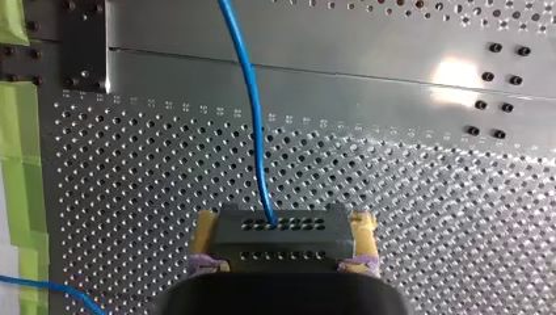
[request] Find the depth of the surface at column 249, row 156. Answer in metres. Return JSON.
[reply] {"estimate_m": 0.467}
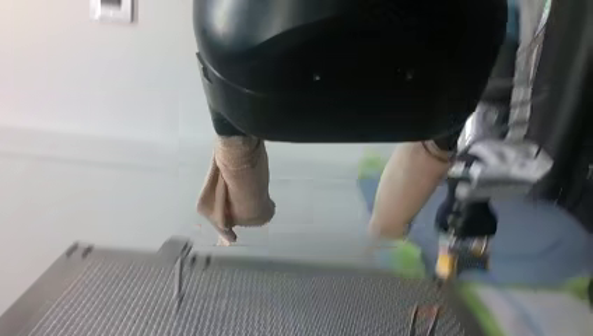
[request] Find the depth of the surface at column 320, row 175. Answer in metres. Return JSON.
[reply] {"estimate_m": 1.433}
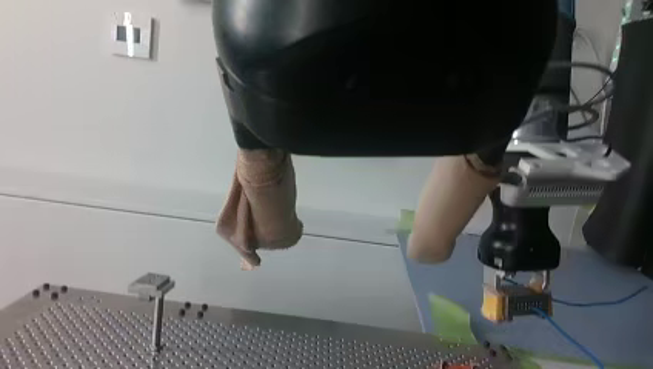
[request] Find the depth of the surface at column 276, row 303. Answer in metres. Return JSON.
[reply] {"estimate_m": 1.279}
